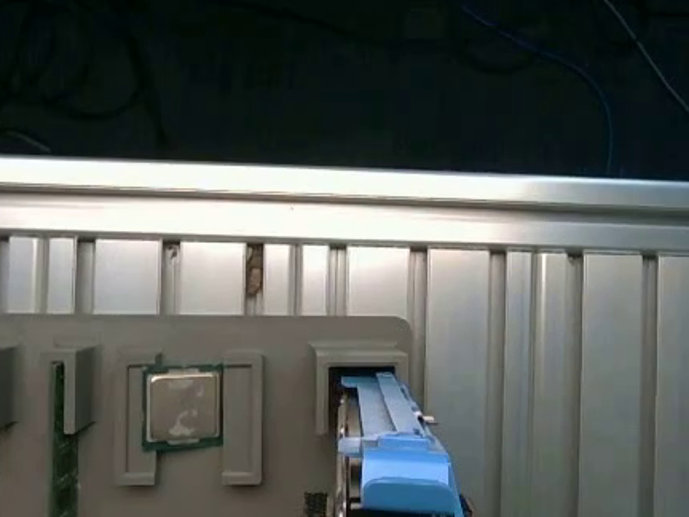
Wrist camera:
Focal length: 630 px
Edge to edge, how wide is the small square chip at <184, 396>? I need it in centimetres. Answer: Around 3.3 centimetres, I'd say.
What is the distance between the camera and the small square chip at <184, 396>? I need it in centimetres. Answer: The camera is 28.7 centimetres from the small square chip at <184, 396>.
